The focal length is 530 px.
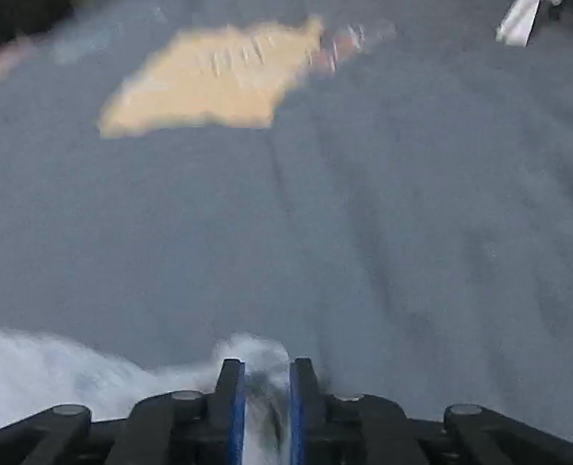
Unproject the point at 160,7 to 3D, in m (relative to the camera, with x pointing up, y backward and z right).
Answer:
(0.337, -0.742, -0.186)

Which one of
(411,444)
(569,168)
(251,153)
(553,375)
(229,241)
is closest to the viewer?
(411,444)

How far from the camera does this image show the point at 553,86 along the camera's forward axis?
0.276 m

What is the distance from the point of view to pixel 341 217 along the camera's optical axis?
257 millimetres

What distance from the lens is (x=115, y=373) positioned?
0.207 m

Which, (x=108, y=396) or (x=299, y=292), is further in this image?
(x=299, y=292)

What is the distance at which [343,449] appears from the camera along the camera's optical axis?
8.9cm

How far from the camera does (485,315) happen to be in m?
0.185

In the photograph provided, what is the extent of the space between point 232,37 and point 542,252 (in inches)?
16.64

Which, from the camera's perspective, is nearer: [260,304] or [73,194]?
[260,304]

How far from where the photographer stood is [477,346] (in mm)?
177

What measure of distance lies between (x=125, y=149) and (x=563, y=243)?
1.049ft

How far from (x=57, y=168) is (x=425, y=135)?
298mm

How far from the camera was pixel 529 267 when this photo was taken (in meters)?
0.194

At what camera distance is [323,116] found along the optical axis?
1.113ft

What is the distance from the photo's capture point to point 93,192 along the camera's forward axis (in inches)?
14.32

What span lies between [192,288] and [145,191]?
4.50 inches

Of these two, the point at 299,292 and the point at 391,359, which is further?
the point at 299,292

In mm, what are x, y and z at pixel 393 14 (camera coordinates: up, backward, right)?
(191, -441, 95)

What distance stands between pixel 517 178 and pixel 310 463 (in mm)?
188

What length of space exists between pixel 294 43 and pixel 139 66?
0.624 ft

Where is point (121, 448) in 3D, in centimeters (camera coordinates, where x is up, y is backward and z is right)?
(-3.3, -7.5, -2.5)

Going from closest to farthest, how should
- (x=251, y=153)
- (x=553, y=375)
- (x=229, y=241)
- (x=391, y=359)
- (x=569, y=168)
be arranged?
(x=553, y=375), (x=391, y=359), (x=569, y=168), (x=229, y=241), (x=251, y=153)
